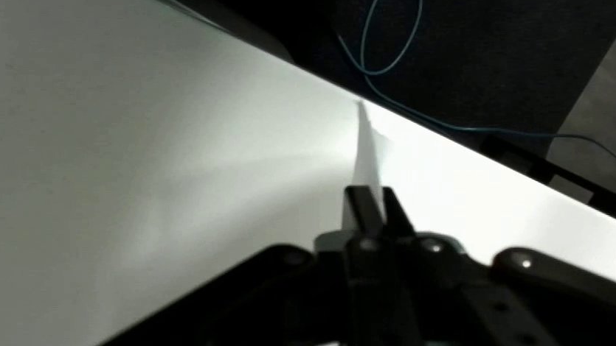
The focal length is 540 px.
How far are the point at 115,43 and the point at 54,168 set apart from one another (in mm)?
72

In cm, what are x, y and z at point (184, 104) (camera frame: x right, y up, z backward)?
(-6.4, 3.6, -27.7)

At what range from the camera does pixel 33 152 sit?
26.0 centimetres

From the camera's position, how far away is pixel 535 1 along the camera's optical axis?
1322mm

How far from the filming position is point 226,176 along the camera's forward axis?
30.2cm

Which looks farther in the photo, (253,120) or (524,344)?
(253,120)

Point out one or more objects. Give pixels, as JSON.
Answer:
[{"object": "paper towels", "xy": [367, 145]}]

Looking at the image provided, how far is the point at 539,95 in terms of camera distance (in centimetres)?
142.7

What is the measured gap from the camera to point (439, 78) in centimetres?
130.7

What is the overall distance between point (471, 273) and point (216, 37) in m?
0.193

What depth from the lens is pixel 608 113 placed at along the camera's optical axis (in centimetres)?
152.9

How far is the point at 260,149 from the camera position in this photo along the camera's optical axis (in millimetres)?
303

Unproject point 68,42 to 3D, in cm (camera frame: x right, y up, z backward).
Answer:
(-11.2, 6.2, -24.6)

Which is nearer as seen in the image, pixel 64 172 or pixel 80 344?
pixel 64 172

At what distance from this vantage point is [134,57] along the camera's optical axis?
0.851ft

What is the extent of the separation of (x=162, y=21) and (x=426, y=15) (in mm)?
1070

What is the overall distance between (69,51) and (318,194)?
0.523ft

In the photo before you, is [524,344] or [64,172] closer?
[524,344]
